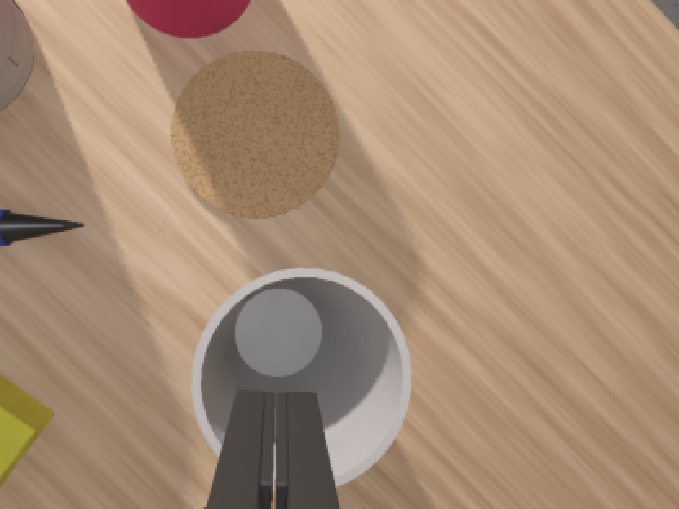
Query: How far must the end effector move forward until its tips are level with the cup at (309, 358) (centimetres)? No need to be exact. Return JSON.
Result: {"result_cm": 10}
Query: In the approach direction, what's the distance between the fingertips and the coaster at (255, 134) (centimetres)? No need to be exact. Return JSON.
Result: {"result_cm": 13}
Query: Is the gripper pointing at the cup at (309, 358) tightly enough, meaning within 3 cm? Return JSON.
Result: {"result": false}
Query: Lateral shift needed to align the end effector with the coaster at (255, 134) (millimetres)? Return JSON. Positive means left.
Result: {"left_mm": 12}
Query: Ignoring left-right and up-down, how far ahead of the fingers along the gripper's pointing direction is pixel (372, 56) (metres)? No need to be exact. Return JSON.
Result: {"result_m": 0.16}
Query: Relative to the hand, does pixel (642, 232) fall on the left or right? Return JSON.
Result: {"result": "right"}
